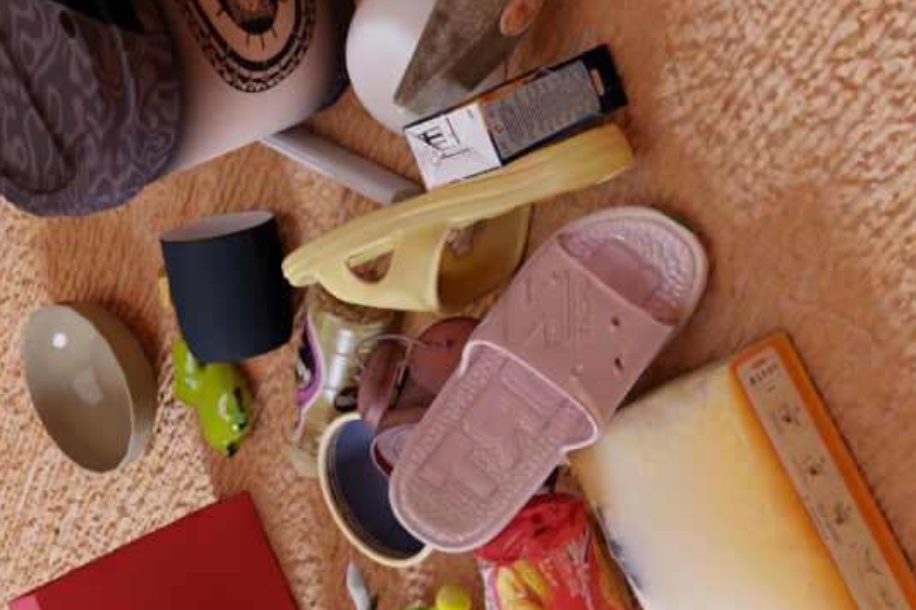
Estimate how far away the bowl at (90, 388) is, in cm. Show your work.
Endpoints: (91, 302), (91, 472)
Physical size ≈ 14.4 cm
Size in pixels = 472 - 302 = 170 px
Focal length ≈ 1570 px
Distance from the camera = focal length × physical size / size in pixels = 1570 × 14.4 / 170 = 133.0 cm
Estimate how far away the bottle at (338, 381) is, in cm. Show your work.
Endpoints: (355, 305), (299, 473)
Physical size ≈ 12.7 cm
Size in pixels = √((355 - 299)² + (473 - 305)²) = 177 px
Distance from the camera = focal length × physical size / size in pixels = 1570 × 12.7 / 177 = 112.6 cm
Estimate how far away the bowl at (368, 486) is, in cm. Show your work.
Endpoints: (331, 422), (404, 568)
Physical size ≈ 11.4 cm
Size in pixels = √((404 - 331)² + (568 - 422)²) = 163 px
Distance from the camera = focal length × physical size / size in pixels = 1570 × 11.4 / 163 = 109.8 cm
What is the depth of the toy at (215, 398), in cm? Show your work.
Endpoints: (176, 339), (245, 436)
Physical size ≈ 9.4 cm
Size in pixels = √((245 - 176)² + (436 - 339)²) = 119 px
Distance from the camera = focal length × physical size / size in pixels = 1570 × 9.4 / 119 = 124.0 cm
